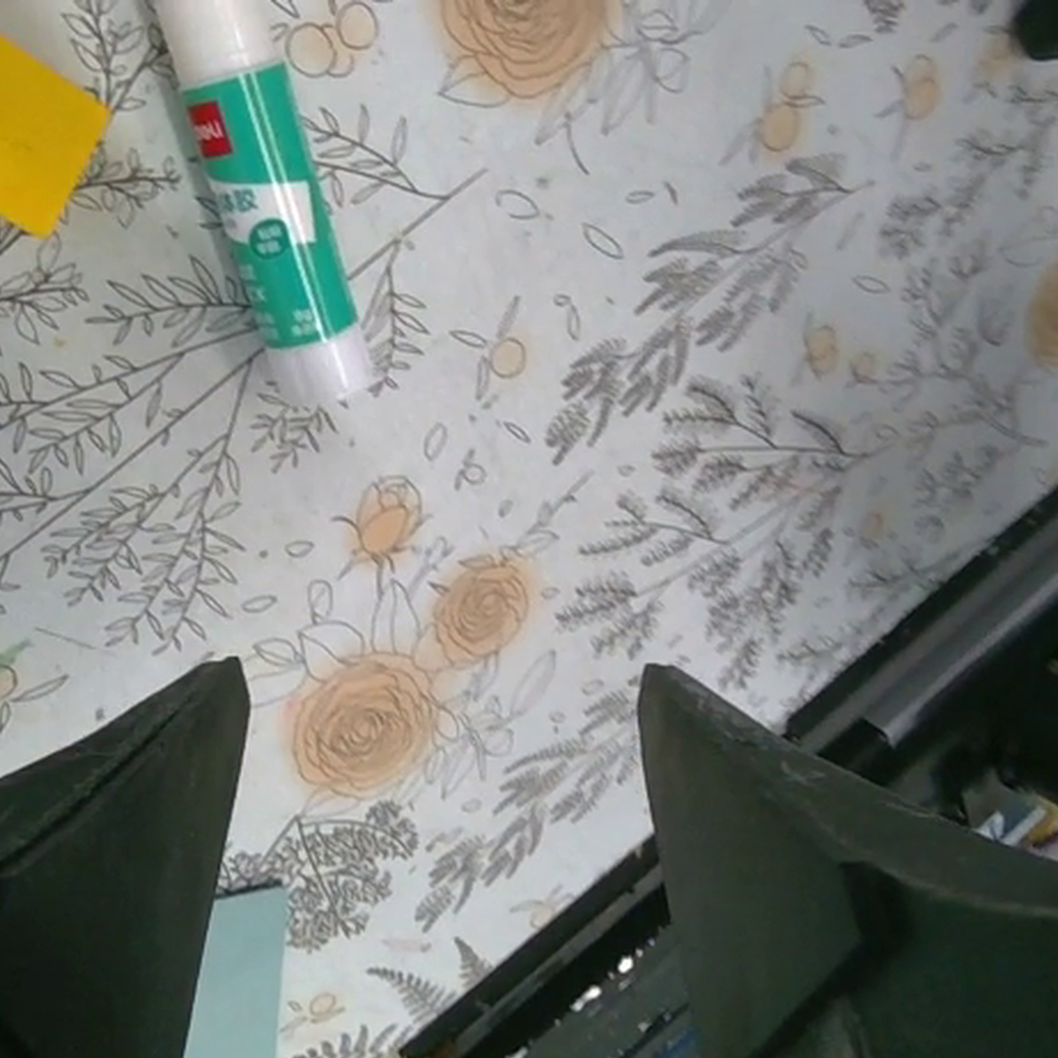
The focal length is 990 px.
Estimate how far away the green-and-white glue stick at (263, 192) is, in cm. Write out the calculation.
Physical size ≈ 1.9 cm
Endpoints: (217, 206), (318, 177)
Size in pixels = √((318 − 217)² + (206 − 177)²) = 105 px
Depth = focal length × physical size / size in pixels = 990 × 1.9 / 105 = 17.9 cm
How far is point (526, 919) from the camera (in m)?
0.31
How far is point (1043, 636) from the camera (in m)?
0.37
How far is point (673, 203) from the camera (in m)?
0.23
